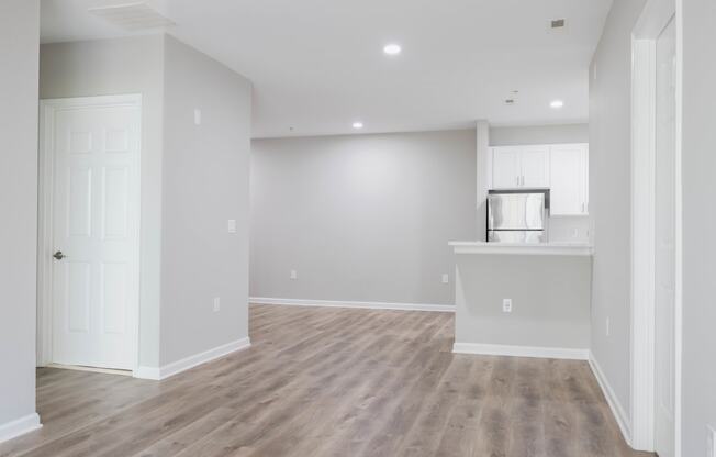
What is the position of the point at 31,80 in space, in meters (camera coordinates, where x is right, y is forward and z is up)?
(-1.81, 3.04, 0.82)

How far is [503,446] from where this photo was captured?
9.21 feet

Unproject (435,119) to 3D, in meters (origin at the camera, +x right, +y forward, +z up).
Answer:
(1.01, 7.18, 1.42)

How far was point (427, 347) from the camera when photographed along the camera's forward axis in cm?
531

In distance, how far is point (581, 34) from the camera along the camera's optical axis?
4168mm

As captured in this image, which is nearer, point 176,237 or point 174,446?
point 174,446

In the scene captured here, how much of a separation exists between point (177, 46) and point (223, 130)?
2.82 ft

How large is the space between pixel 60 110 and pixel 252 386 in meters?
2.68

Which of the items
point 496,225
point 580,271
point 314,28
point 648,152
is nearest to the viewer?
point 648,152

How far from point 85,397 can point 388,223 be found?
5.20 m

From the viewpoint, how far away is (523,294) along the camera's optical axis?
496 centimetres

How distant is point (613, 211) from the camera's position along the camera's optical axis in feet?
11.4

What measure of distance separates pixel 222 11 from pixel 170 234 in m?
1.67

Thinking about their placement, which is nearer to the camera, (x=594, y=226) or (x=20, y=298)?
(x=20, y=298)

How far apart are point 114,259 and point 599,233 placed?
3.73m

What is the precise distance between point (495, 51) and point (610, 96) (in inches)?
46.8

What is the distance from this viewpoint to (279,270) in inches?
337

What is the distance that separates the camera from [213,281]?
479cm

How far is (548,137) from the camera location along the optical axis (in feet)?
24.5

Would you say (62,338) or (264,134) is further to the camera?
(264,134)

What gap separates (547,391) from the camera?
3824 millimetres

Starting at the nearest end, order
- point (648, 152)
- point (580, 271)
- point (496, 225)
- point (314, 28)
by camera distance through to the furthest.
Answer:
point (648, 152)
point (314, 28)
point (580, 271)
point (496, 225)

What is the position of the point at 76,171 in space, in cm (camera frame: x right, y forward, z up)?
(-223, 437, 45)
